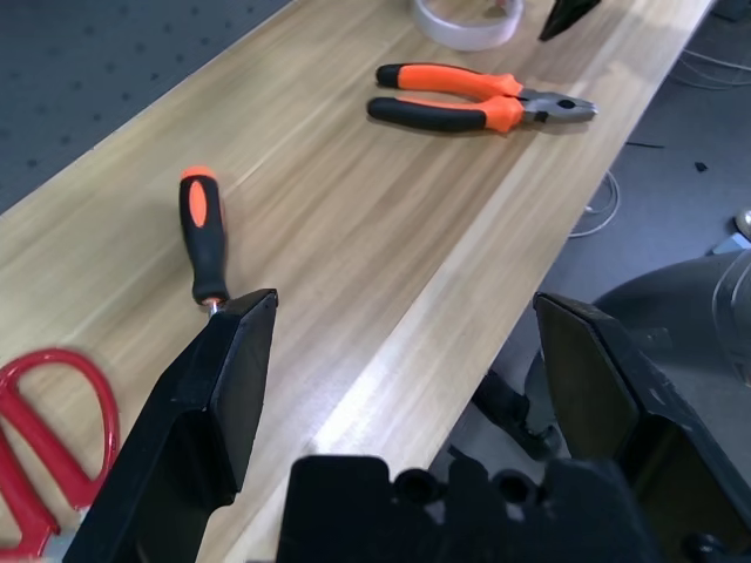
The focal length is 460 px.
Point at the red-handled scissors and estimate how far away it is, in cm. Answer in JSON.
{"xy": [38, 524], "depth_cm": 20.2}
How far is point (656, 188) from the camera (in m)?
1.09
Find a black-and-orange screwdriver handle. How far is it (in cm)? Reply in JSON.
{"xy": [204, 235], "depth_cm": 25.7}
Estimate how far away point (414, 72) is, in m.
0.33
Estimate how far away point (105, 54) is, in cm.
28.3
